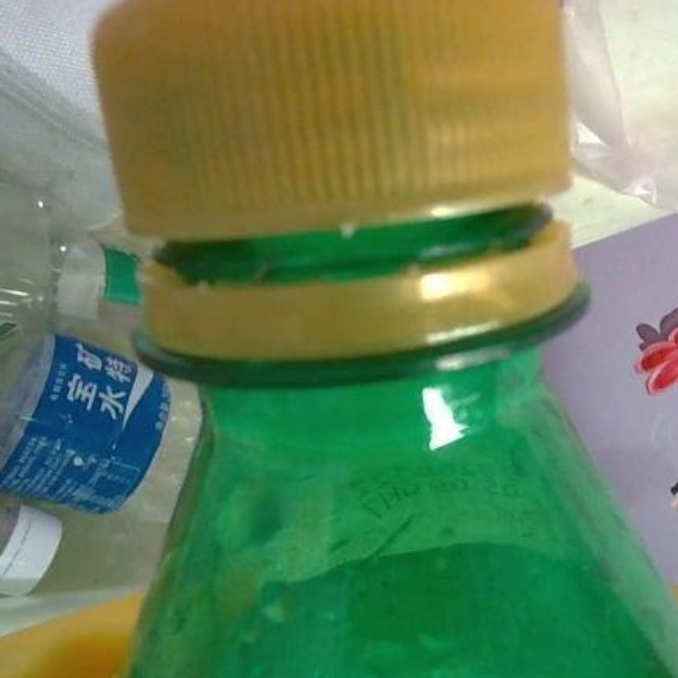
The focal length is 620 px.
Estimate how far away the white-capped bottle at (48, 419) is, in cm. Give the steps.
Actual span ≈ 6.0 cm
Edge pixels: (31, 497), (68, 337)
Span in pixels = √((68 - 31)² + (497 - 337)²) = 164 px
Depth = focal length · actual span / span in pixels = 620 · 6.0 / 164 = 22.7 cm
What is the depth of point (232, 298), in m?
0.063
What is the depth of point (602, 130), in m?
0.273
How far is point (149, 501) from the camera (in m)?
0.251
